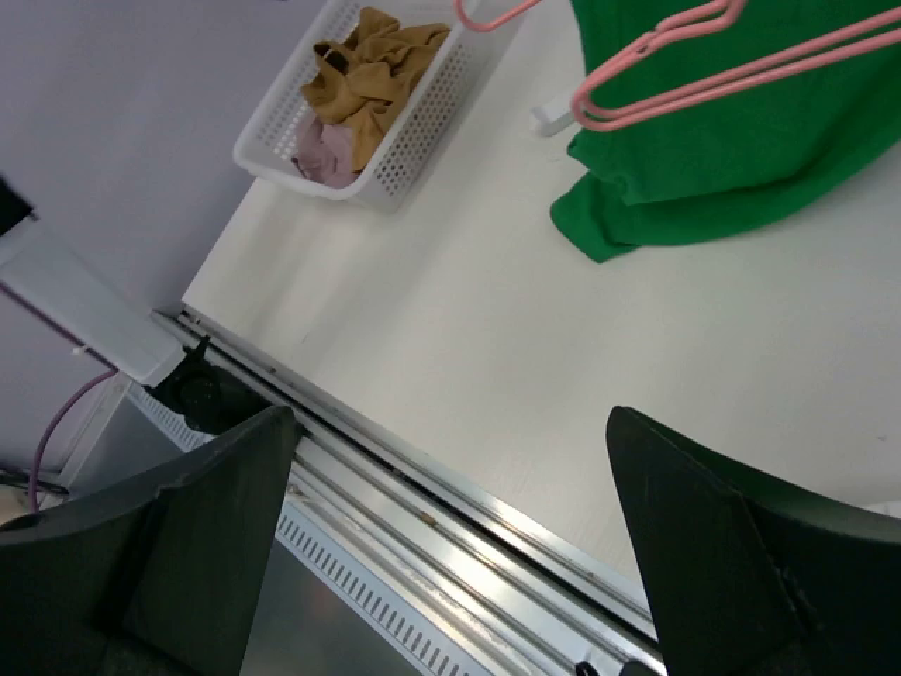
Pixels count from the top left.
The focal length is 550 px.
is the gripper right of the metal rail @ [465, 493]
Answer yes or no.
No
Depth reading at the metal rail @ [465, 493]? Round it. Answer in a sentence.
I'd say 54cm.
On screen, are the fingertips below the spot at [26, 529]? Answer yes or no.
No.
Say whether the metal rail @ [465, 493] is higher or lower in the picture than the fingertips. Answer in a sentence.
The metal rail @ [465, 493] is lower in the picture.
